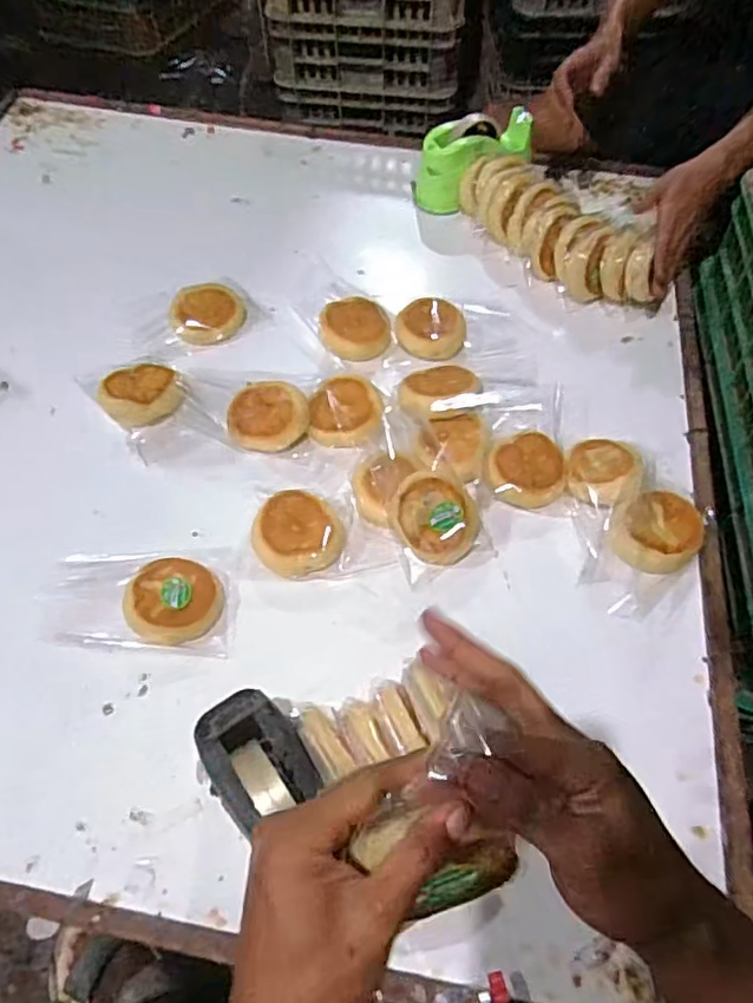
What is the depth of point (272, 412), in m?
0.81
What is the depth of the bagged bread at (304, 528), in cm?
74.7
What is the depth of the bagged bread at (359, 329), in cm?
91.2
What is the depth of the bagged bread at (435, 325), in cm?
90.8
